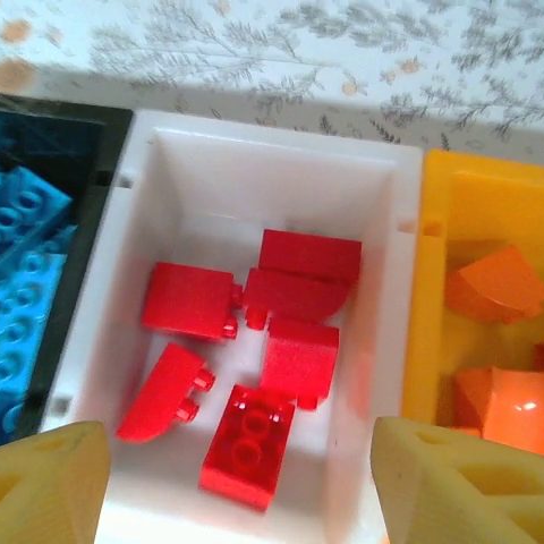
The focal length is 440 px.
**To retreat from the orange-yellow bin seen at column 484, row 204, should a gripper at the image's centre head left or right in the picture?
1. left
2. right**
1. left

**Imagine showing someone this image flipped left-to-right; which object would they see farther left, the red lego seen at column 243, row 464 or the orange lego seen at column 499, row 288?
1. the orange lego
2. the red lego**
1. the orange lego

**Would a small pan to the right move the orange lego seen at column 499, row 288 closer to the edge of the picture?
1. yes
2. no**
2. no

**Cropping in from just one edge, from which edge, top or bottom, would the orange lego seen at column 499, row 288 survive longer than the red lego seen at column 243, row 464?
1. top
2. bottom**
2. bottom

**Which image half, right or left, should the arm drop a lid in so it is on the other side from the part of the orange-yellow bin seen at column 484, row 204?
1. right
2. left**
2. left

